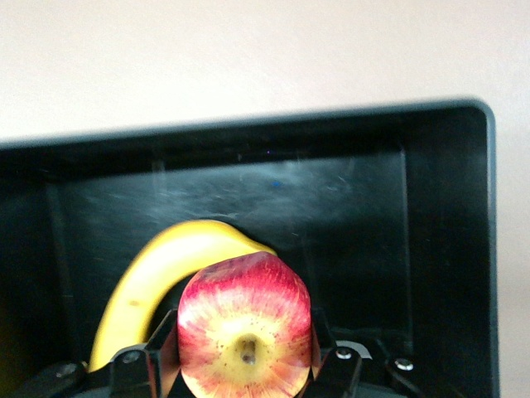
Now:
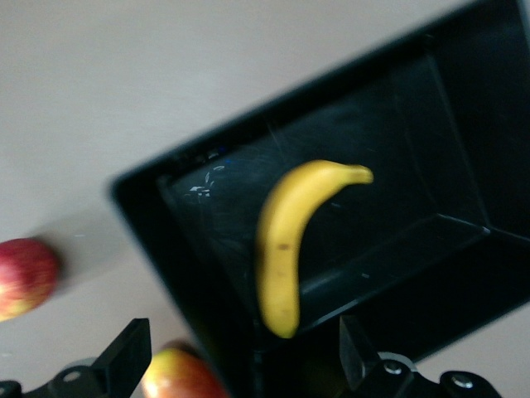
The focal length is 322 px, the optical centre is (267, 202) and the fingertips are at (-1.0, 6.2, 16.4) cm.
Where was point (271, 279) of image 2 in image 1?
[110, 332]
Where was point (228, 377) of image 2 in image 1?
out of view
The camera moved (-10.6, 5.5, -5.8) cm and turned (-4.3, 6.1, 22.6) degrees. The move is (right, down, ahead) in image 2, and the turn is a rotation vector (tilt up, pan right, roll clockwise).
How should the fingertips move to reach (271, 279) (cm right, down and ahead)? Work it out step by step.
In image 1: (110, 332)
Lens distortion: small
Without the rotation = (110, 332) rotated by (4.3, -6.1, -22.6) degrees = (132, 368)
Parallax in x = 132 − 271 = -139 px
Pixels from centre = 132 − 267 = -135 px
Depth = (focal length × move right − pixels from centre × move ahead) ÷ parallax = (322 × (-10.6) − (-135) × (-5.8)) ÷ (-139) = (-3413.2 − 783) ÷ (-139) = -4196.2 ÷ (-139) = 30.2 cm
Right of the camera = (x − centre x) × depth ÷ focal length = (271 − 267) × 30.2 ÷ 322 = 0.4 cm
Down from the camera = (y − centre y) × depth ÷ focal length = (279 − 202) × 30.2 ÷ 322 = 7.2 cm
From the fingertips = (right, down, depth) − fingertips = (0.4, 7.2, 30.2) − (-1.0, 6.2, 16.4) = (1.4, 1.0, 13.8) cm
Would closing now pinch that exact spot? no
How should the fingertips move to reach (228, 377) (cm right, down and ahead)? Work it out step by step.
In image 1: out of view, so can't triangulate
Depth ≈ 25.0 cm
Right of the camera = (x − centre x) × depth ÷ focal length = (228 − 267) × 25.0 ÷ 322 = -3.0 cm
Down from the camera = (y − centre y) × depth ÷ focal length = (377 − 202) × 25.0 ÷ 322 = 13.6 cm
From the fingertips = (right, down, depth) − fingertips = (-3.0, 13.6, 25.0) − (-1.0, 6.2, 16.4) = (-2.0, 7.4, 8.6) cm
Would closing now pinch that exact spot? no
